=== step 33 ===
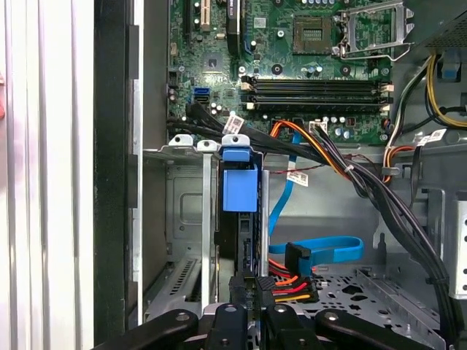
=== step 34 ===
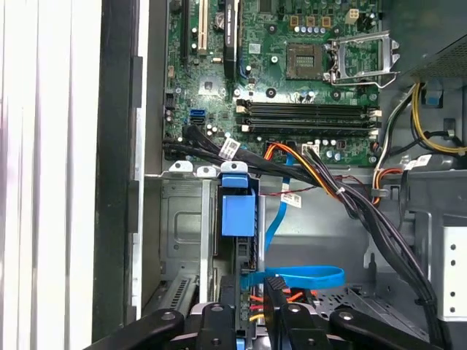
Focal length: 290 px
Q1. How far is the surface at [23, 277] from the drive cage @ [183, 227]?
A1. 7.9 inches

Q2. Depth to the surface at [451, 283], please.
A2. 7.3 inches

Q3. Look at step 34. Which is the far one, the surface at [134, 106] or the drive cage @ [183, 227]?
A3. the drive cage @ [183, 227]

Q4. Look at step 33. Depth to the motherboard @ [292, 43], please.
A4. 12.6 inches

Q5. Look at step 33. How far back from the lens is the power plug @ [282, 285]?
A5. 6.9 inches

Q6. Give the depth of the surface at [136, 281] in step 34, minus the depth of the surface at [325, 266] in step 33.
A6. -6.5 inches

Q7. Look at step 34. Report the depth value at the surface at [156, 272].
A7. 12.2 inches

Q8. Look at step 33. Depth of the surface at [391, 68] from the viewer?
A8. 12.7 inches

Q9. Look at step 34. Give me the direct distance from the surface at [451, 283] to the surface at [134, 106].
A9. 9.1 inches

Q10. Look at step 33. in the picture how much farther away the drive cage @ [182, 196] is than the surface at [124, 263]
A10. 6.7 inches

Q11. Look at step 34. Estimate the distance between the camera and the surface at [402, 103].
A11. 12.8 inches

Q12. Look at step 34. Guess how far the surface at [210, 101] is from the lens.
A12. 13.0 inches

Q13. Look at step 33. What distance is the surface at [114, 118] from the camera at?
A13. 6.5 inches

